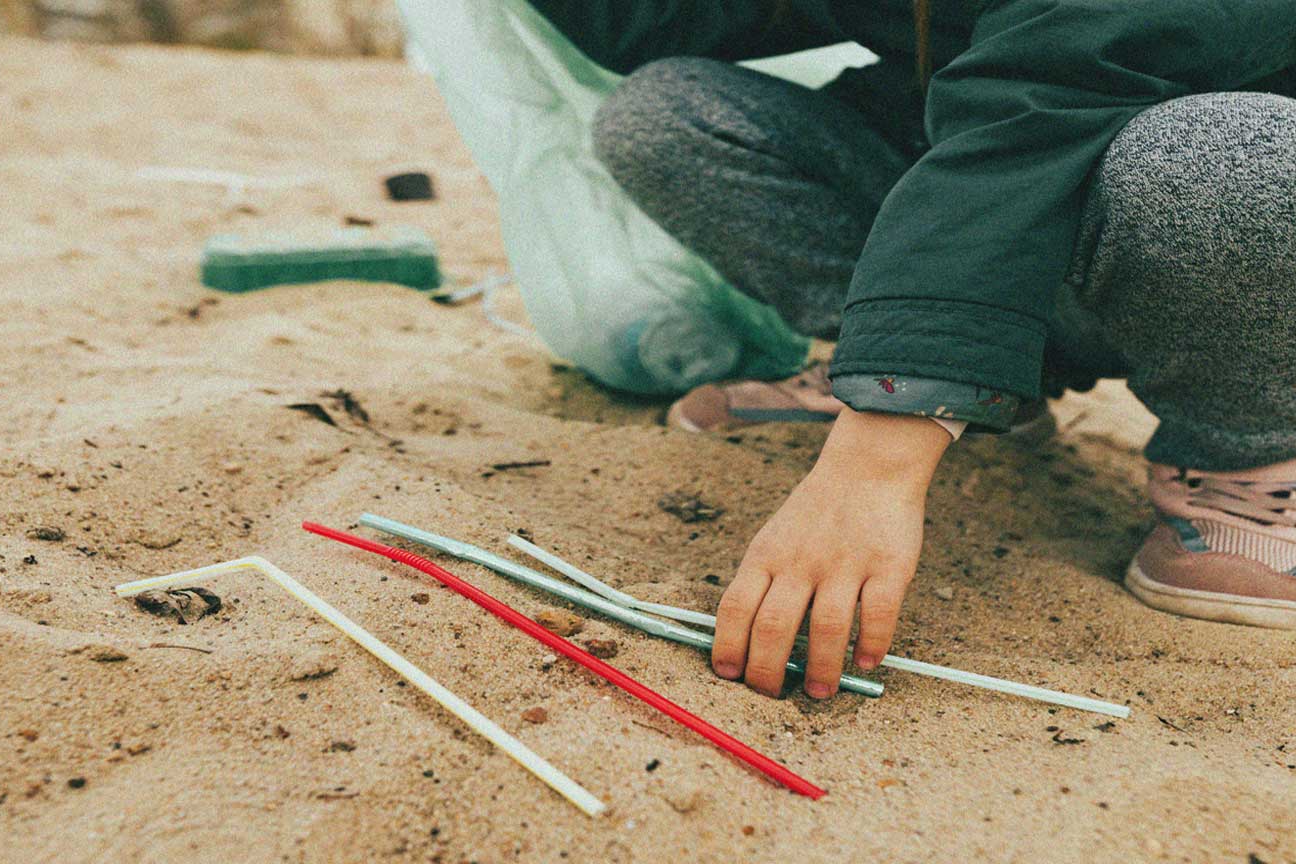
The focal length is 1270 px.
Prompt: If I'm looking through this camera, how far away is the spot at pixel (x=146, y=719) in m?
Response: It's roughly 0.350 meters from the lens.

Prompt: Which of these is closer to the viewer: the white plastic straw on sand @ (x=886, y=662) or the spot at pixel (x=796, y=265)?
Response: The white plastic straw on sand @ (x=886, y=662), it seems.

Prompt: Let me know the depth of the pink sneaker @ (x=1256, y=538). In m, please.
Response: Maybe 0.484 meters.

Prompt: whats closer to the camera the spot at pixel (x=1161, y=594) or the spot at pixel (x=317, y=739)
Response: That would be the spot at pixel (x=317, y=739).

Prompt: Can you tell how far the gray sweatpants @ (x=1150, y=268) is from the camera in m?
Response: Around 0.438 meters.

